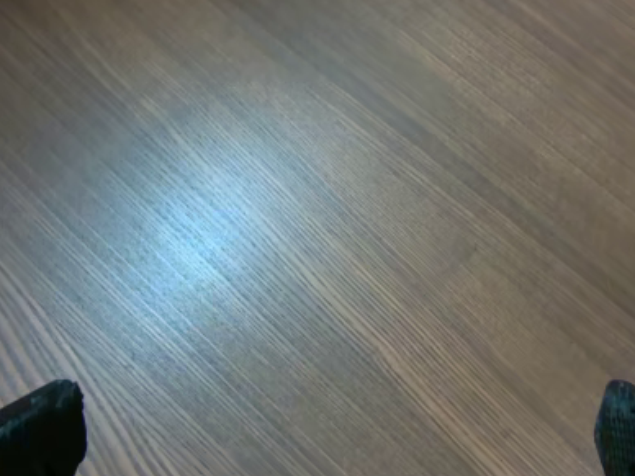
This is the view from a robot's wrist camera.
Let me know the depth of the surface at (x=473, y=49). Round it. Answer: About 40 centimeters.
The surface at (x=429, y=449) — depth? Round it. Answer: Maybe 31 centimeters.
depth from camera for the surface at (x=66, y=300)
Round it. Answer: 32 centimeters.
The surface at (x=67, y=311) — depth? Round it. Answer: I'd estimate 32 centimeters.
Based on this photo, what's the distance between the surface at (x=67, y=311) and the surface at (x=429, y=449)? Round it. Answer: Around 23 centimeters.
Estimate how far from the lens the surface at (x=408, y=170) is. Round it. Answer: The depth is 36 centimeters.
Report the depth value at the surface at (x=25, y=321). Round it. Answer: About 32 centimeters from the camera.
Please report the distance between the lens and the surface at (x=391, y=264). Round it. Answer: 34 centimeters.
